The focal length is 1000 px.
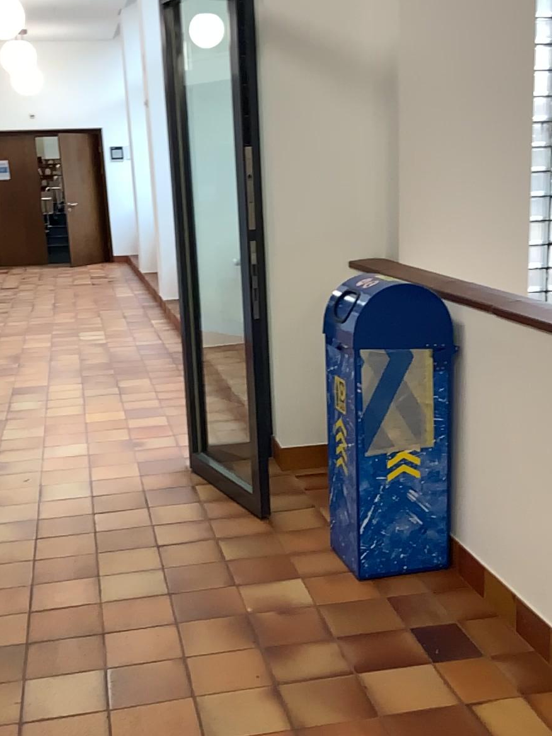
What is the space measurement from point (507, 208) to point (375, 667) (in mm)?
2636

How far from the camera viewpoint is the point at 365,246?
16.5 ft

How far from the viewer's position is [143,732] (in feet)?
8.90

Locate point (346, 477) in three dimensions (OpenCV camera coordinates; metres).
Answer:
(0.26, 0.40, 3.61)

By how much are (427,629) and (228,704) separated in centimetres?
77

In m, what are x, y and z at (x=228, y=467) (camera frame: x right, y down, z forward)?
(-0.23, 0.49, 4.91)

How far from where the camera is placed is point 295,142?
482 centimetres

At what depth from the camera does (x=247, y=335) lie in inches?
169

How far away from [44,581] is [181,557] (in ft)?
1.77

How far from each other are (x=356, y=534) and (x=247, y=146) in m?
1.60

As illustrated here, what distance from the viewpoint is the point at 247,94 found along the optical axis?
13.3 feet

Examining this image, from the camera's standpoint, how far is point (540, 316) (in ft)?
9.80

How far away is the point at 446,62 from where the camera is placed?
4.67 meters

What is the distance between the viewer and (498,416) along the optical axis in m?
3.27

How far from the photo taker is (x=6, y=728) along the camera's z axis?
2.77 m

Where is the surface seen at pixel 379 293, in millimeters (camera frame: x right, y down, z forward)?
(368, -263, 3577)
